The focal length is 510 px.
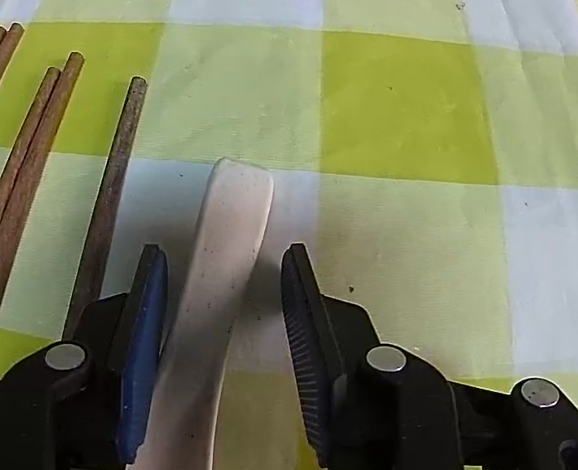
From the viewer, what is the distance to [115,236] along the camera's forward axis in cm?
13.7

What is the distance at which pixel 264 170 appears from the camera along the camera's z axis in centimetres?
14.6

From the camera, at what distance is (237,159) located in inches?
5.83

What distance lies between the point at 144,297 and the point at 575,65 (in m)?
0.175

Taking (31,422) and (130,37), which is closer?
(31,422)

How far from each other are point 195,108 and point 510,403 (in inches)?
4.86

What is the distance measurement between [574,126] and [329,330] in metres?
0.127

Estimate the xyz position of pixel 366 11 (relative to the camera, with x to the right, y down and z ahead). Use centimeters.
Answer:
(3.0, -8.0, 17.3)

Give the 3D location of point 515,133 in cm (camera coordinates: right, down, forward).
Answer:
(7.6, -3.0, 15.6)

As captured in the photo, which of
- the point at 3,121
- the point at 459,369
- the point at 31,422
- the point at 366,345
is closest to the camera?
the point at 31,422

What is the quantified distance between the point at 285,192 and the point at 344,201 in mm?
17

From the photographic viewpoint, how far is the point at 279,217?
0.142 meters

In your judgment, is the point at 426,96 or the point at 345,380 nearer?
the point at 345,380

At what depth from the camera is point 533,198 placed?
147mm

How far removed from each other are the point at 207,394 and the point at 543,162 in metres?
0.123

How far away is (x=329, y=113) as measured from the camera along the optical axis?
0.510 ft

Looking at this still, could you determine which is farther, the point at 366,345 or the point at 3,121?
the point at 3,121

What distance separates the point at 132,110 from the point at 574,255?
0.480 feet

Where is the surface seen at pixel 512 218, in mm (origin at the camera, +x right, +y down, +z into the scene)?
(68, -3, 145)

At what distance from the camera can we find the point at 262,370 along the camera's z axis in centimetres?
12.7

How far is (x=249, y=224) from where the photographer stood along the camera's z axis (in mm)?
139

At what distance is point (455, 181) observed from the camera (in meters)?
0.149

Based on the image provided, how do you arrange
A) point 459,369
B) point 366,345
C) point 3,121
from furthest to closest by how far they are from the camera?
1. point 3,121
2. point 459,369
3. point 366,345
